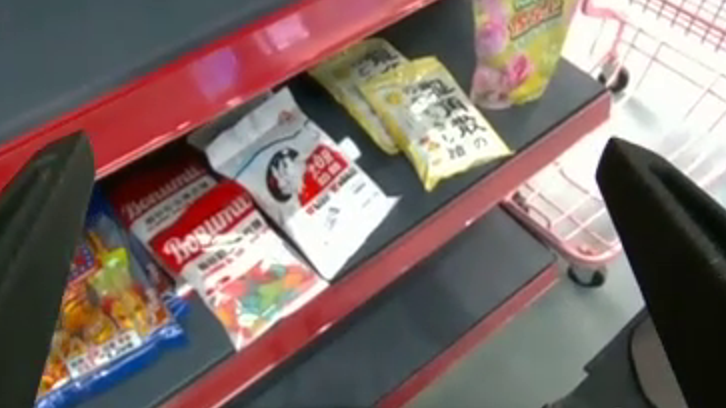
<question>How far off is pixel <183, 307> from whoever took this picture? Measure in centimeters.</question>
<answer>around 70 centimeters</answer>
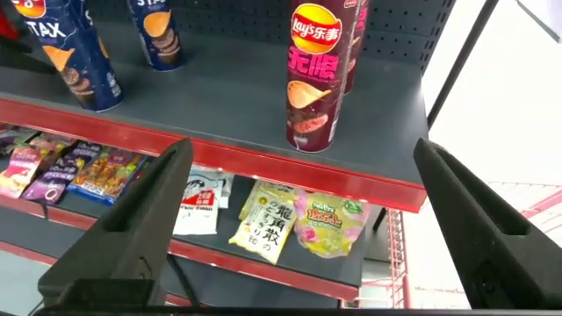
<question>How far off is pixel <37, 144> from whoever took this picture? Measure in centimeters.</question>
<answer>around 92 centimeters</answer>
